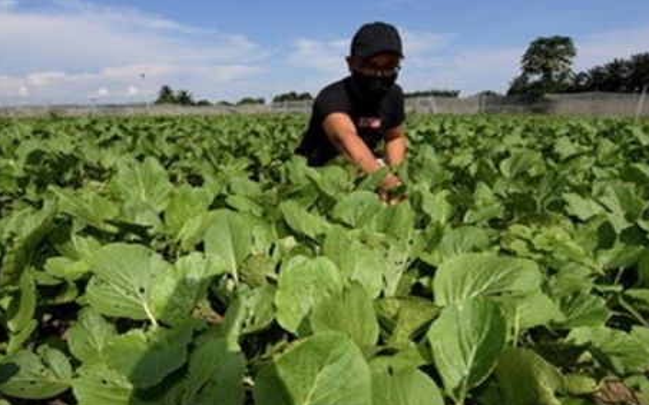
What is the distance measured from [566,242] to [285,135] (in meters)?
6.47

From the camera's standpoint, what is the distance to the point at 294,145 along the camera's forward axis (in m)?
6.35

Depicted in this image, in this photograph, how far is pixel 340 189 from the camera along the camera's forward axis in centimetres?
213

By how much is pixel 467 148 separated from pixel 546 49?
275ft

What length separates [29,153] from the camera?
313 cm

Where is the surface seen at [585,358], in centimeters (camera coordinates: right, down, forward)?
(49, 30, 98)

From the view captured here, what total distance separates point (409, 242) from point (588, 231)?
1.67 feet

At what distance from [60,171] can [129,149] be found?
1.20m

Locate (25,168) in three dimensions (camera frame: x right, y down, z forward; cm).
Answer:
(-176, -20, 296)

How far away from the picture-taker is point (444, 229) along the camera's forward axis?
139cm

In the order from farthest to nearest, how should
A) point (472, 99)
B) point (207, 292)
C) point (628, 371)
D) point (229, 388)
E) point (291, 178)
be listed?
1. point (472, 99)
2. point (291, 178)
3. point (207, 292)
4. point (628, 371)
5. point (229, 388)

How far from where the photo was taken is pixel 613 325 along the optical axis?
1312mm

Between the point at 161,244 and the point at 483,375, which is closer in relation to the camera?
the point at 483,375

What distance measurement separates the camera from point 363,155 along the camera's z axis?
3.67 meters

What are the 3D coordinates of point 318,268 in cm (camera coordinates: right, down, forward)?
(-1, 13, 102)

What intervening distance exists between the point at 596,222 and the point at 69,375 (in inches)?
59.9

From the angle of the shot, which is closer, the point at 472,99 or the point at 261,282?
the point at 261,282

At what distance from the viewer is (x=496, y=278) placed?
1.05 m

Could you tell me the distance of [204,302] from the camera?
3.88 ft

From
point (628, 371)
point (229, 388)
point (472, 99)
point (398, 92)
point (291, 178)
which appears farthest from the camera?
point (472, 99)

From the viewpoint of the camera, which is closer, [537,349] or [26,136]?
[537,349]

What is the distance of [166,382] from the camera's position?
2.58ft

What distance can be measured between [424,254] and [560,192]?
1052mm
